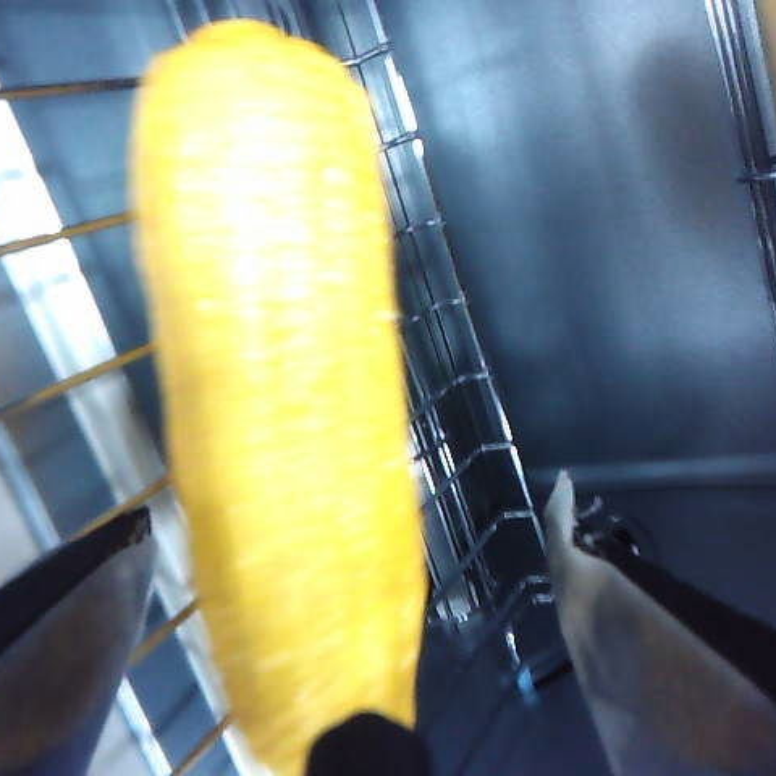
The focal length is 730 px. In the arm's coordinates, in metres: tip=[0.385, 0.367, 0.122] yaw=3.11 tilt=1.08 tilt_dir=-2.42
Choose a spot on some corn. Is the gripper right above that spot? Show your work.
Corn: at (280, 438)
Spot straight below the gripper: (355, 526)
Gap right in the image ~ -0.024 m
Gap up in the image ~ 0.012 m
Image right, in the arm's axes = (cos(yaw), sin(yaw)) = (cos(3.11), sin(3.11)) = (-1.000, 0.032)
Image up, in the arm's axes = (-sin(yaw), cos(yaw)) = (-0.032, -1.000)
Move = gap right * image right + gap up * image up = -0.024 * (-1.000, 0.032) + 0.012 * (-0.032, -1.000) = (0.024, -0.013) m
New position = tip + move = (0.385, 0.367) + (0.024, -0.013) = (0.409, 0.354) m
Distance to move = sqrt(0.024**2 + (-0.013)**2) = 0.027 m
Lined up (within 0.02 m)? 0.027 >= 0.02, so no
